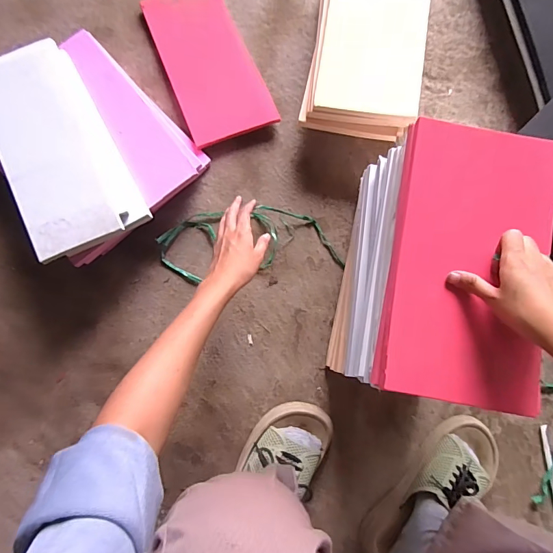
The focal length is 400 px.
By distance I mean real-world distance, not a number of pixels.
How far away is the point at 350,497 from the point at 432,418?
0.177 meters

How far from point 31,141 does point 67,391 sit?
364 mm

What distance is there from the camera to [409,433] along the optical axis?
0.608 m

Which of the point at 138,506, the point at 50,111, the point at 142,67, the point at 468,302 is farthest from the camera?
the point at 142,67

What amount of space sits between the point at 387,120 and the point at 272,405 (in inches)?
18.33

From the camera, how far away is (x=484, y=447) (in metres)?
0.582

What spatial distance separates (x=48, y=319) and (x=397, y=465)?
0.575 m

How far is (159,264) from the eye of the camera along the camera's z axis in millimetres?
638

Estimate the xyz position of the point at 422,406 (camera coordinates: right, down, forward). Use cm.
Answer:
(23.0, 20.4, 61.9)

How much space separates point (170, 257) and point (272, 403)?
28.2cm

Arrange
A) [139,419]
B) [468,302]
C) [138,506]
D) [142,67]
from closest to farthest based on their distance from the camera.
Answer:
[138,506] → [139,419] → [468,302] → [142,67]

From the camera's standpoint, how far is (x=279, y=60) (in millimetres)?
693

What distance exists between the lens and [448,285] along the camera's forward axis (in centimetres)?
39.7

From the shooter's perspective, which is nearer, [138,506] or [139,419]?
[138,506]

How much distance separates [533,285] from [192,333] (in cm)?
31.6

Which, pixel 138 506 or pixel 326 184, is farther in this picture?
pixel 326 184

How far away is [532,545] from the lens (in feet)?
1.341

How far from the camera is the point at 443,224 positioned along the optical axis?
41.6 cm

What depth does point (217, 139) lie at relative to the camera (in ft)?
2.190

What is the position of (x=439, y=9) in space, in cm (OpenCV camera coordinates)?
(29.2, -47.7, 70.7)

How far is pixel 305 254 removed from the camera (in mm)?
651

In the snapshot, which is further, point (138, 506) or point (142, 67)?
point (142, 67)

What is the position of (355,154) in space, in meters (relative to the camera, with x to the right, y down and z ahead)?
(0.130, -0.201, 0.651)
